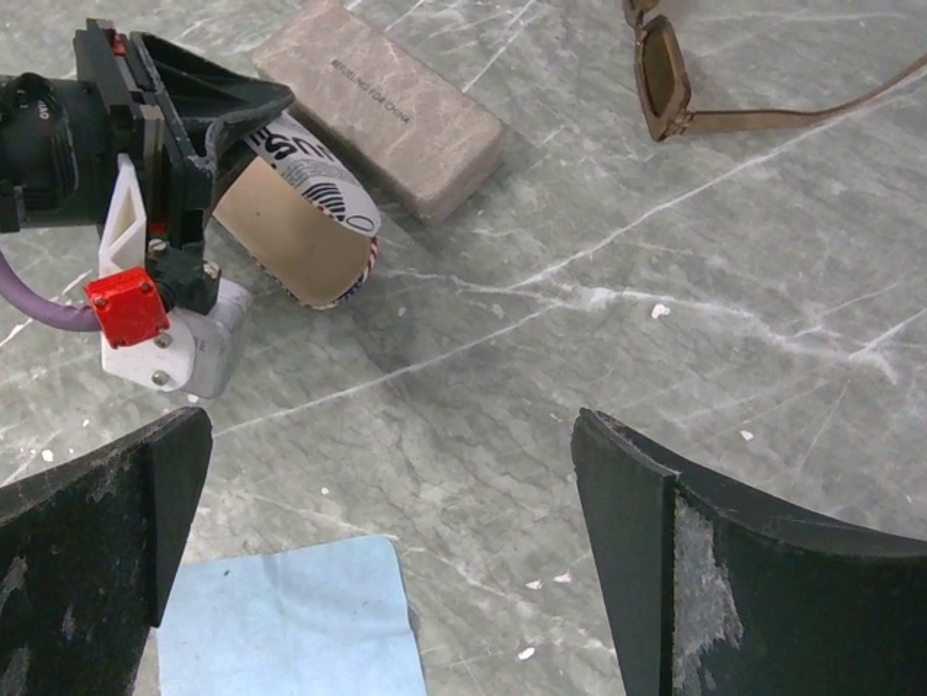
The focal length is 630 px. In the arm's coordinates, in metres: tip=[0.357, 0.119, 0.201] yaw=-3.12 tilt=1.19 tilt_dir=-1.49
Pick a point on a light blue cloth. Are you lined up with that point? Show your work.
Light blue cloth: pixel (285, 626)
Where the gripper would land if lowered vertically: (460, 495)
Gap right in the image ≈ -0.091 m
Gap up in the image ≈ -0.065 m
Image right, in the arm's axes = (cos(yaw), sin(yaw)) = (cos(-3.12), sin(-3.12)) = (-1.000, -0.022)
Image up, in the arm's axes = (-sin(yaw), cos(yaw)) = (0.022, -1.000)
Move = gap right * image right + gap up * image up = -0.091 * (-1.000, -0.022) + (-0.065) * (0.022, -1.000) = (0.090, 0.067) m
New position = tip + move = (0.357, 0.119) + (0.090, 0.067) = (0.447, 0.186) m
Distance to move = sqrt(0.090^2 + 0.067^2) = 0.112 m
Lined up (within 0.02 m)? 0.112 >= 0.02, so no
